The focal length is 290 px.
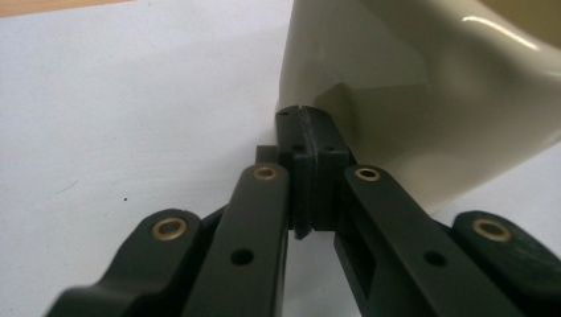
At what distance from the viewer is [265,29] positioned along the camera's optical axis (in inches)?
8.06

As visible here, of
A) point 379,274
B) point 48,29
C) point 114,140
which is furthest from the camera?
point 48,29

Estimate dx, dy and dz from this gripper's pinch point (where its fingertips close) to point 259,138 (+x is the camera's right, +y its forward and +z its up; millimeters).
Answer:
(-16, 51, 7)

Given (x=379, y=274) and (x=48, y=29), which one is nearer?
(x=379, y=274)

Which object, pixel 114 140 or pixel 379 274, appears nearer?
pixel 379 274

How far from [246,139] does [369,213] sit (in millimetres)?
101

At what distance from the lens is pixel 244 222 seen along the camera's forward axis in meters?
0.064

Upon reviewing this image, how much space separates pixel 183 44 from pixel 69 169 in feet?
0.335

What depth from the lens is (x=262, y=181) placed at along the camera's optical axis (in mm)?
78

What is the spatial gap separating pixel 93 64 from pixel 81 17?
0.044 m

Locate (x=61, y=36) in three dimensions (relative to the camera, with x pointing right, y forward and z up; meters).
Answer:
(-0.135, 0.176, 0.076)

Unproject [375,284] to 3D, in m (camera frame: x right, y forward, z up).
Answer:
(0.022, 0.066, -0.029)

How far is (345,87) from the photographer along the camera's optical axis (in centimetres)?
9.8

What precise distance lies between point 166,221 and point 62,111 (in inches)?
5.07

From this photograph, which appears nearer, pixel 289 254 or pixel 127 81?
pixel 289 254

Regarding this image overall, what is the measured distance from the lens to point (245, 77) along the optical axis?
18.0 cm

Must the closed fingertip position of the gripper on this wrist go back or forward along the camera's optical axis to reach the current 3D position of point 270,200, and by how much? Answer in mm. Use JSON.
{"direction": "back", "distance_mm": 37}

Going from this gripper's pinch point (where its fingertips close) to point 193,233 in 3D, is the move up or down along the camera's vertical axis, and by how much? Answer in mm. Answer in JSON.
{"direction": "down", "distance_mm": 21}

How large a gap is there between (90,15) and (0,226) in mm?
142

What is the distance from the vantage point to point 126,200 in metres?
0.133

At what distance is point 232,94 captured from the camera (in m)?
0.171

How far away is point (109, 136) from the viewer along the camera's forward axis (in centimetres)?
14.7

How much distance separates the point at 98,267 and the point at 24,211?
0.043 meters

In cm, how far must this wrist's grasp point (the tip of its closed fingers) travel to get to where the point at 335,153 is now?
2.5

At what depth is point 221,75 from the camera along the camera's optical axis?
6.99 inches

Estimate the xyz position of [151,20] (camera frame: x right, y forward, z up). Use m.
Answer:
(-0.088, 0.194, 0.094)

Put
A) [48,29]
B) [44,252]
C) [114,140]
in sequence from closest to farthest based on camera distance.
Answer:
1. [44,252]
2. [114,140]
3. [48,29]
